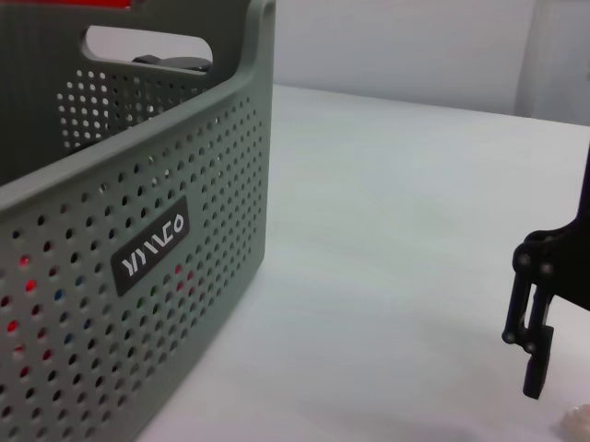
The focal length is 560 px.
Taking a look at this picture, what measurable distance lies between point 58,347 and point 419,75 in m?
0.699

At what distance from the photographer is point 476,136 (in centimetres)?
68.1

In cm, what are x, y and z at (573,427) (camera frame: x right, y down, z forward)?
(14.8, 10.6, 29.5)

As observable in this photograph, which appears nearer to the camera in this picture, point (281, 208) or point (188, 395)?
point (188, 395)

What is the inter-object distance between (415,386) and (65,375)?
192 mm

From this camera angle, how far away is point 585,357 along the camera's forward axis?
1.133 ft

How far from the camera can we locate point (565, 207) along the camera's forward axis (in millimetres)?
518

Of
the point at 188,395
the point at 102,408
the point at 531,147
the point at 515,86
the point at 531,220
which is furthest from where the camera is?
the point at 515,86

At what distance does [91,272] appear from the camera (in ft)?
0.705

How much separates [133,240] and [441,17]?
651 mm

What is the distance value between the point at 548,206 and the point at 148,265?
404 millimetres

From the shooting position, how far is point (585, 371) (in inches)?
13.19

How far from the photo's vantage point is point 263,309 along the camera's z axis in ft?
1.240

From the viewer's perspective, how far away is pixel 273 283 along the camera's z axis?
0.405 m

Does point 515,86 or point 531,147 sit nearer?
point 531,147

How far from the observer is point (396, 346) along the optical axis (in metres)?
0.350

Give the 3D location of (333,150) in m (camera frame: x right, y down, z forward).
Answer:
(0.050, -0.084, 0.634)
